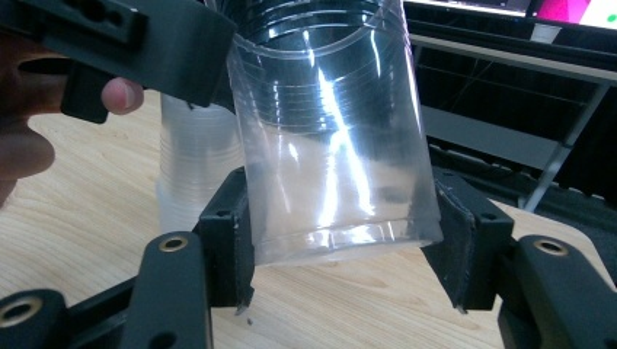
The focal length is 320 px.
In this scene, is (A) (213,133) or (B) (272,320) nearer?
(A) (213,133)

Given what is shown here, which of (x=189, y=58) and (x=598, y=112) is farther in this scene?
(x=598, y=112)

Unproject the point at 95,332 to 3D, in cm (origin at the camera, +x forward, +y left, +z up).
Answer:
(6.1, 4.1, -3.1)

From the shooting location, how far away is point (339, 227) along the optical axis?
0.072 meters

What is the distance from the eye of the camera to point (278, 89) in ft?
0.257

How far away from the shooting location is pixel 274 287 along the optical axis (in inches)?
10.97

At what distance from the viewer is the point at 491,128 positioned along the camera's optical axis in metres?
1.528

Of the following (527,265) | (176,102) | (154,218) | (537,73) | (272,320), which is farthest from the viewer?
(537,73)

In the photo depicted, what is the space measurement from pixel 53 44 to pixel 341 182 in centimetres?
7.8

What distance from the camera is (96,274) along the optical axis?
265 millimetres

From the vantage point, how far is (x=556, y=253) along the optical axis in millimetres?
64

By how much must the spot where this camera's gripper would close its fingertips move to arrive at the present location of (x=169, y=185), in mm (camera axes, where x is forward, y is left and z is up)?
(104, 104, 1)

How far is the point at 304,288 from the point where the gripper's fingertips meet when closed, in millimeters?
194

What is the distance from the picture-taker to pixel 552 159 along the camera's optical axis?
1437 millimetres

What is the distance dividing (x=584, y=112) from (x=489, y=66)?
1.691 ft

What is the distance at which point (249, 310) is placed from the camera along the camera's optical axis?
0.839 feet

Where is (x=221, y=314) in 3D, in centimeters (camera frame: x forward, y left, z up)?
(24.9, 6.7, -11.1)

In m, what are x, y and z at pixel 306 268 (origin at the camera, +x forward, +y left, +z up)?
(0.304, 0.001, -0.089)

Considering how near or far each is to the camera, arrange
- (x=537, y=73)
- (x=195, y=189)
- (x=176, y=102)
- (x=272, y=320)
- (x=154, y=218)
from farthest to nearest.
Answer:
(x=537, y=73), (x=154, y=218), (x=272, y=320), (x=195, y=189), (x=176, y=102)

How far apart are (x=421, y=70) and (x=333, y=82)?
191.0cm

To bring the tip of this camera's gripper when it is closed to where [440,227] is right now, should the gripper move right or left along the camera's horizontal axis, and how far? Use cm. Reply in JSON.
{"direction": "right", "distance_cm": 2.7}

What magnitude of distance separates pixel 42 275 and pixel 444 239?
31.2 centimetres

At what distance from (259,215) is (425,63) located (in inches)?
75.84

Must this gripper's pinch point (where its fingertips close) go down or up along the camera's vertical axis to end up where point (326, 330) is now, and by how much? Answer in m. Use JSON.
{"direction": "down", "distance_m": 0.116}

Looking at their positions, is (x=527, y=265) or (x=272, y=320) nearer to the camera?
(x=527, y=265)

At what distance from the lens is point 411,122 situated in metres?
0.081

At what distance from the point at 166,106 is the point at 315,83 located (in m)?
0.150
